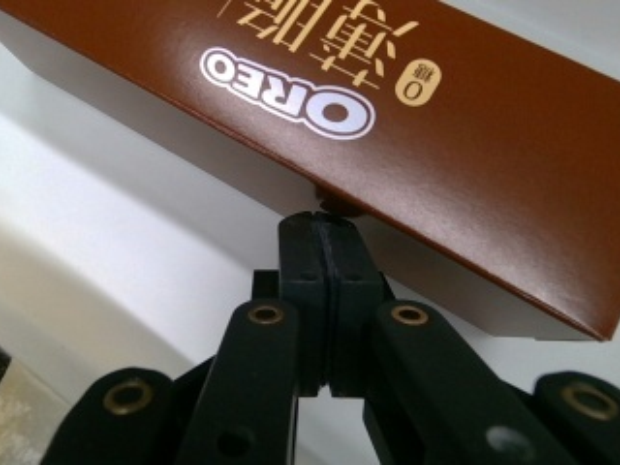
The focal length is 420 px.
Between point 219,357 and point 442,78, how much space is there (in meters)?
0.075

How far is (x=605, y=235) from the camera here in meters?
0.087

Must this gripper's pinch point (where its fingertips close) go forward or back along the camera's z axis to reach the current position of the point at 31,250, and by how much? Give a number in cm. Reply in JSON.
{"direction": "forward", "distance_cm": 2.2}

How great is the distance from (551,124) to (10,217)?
161 millimetres

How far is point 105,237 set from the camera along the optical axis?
13.6cm

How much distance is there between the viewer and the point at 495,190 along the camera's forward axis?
8.9 centimetres

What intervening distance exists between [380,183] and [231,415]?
5.6 cm

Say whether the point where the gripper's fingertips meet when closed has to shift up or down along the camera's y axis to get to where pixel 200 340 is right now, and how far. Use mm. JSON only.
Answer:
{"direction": "down", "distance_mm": 27}

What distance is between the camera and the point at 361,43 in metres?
0.096

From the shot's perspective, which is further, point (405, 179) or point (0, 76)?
point (0, 76)

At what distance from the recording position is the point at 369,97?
0.306 feet

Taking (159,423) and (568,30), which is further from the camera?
(568,30)

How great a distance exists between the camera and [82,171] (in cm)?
14.1

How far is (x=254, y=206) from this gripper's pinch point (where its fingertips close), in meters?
0.035

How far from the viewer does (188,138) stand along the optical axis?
113 millimetres

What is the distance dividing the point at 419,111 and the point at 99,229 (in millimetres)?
107

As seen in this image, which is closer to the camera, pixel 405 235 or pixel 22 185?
pixel 405 235

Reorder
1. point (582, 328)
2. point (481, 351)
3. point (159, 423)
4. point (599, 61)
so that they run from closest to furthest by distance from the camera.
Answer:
1. point (159, 423)
2. point (582, 328)
3. point (481, 351)
4. point (599, 61)

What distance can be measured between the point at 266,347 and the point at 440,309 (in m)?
0.065

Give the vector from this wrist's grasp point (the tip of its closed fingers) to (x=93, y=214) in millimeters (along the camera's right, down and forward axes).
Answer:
(-73, -13, 25)

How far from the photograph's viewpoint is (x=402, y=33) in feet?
0.319

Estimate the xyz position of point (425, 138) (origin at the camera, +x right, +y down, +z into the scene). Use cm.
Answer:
(2.4, -2.0, 9.1)

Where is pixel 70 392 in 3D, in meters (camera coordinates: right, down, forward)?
(-0.074, 0.050, 0.125)

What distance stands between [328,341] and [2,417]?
0.068 meters

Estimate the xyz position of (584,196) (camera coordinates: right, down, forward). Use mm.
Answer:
(55, -7, 89)

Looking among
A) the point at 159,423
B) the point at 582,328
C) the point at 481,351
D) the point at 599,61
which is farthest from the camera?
the point at 599,61

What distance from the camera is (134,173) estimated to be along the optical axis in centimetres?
14.1
